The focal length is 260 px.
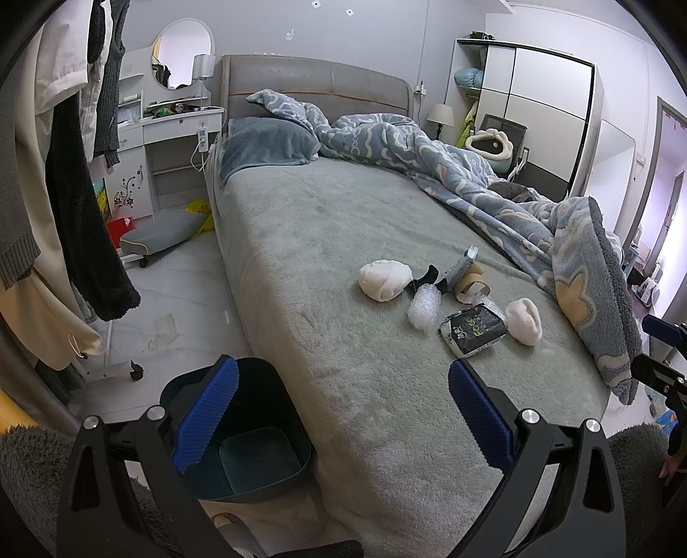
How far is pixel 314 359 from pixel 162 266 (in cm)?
108.6

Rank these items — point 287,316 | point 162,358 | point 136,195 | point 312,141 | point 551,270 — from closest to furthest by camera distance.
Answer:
point 287,316
point 551,270
point 162,358
point 312,141
point 136,195

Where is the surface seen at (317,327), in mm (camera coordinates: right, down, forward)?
(-28, 53, 315)

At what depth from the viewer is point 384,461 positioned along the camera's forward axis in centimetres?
19.4

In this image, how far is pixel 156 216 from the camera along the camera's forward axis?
4.293 feet

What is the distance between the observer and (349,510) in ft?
0.700

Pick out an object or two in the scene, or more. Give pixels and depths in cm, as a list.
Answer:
- dark bin [253,447]: 51.1 cm

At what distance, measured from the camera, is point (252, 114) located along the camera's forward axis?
126.2cm

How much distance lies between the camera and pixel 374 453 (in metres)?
0.202

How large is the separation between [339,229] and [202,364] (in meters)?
0.568

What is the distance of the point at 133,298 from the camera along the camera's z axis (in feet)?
1.458

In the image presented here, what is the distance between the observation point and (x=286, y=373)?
0.345 meters

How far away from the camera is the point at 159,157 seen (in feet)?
4.122

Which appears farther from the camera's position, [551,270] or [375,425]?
[551,270]

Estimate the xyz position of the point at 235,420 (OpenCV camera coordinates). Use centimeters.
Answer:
(-23.7, 30.7, 50.2)

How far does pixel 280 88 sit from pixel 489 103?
183.9cm

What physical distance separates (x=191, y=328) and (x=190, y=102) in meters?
1.400

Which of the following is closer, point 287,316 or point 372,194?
point 287,316
